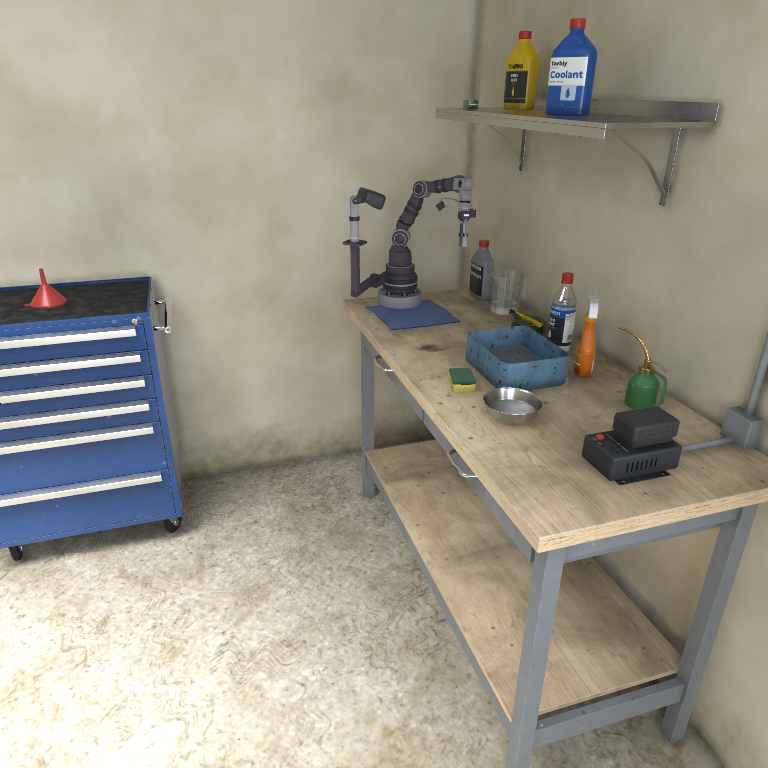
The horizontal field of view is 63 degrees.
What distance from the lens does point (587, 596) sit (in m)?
1.920

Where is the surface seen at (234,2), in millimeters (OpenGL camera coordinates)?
(-525, 1340, -2190)

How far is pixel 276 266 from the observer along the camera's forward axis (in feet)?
8.607

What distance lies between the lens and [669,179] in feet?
5.269

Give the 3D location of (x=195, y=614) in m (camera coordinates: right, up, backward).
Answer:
(-0.655, -0.801, -2.166)

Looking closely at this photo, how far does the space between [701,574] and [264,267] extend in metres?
1.924

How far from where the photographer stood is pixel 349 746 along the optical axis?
1.738 m

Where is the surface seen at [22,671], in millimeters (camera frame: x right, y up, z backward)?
(-1132, -900, -1953)

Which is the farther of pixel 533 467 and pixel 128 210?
pixel 128 210

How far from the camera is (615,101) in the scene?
176.1cm

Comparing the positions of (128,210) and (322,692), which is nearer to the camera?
(322,692)

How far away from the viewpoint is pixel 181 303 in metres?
2.568

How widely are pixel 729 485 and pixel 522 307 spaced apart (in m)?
1.187

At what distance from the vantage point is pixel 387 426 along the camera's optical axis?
10.269 feet

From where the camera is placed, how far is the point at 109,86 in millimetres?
2181

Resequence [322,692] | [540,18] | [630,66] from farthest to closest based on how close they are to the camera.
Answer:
[540,18]
[322,692]
[630,66]

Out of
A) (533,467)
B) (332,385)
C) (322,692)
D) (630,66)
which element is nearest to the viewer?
(533,467)

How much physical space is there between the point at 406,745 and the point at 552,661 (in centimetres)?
47.2

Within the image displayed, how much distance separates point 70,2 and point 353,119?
1024mm

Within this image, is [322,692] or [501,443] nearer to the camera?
[501,443]

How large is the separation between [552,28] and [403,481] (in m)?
1.666

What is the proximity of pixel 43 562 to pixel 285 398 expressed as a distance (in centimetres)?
116.4

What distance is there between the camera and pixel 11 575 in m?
2.333
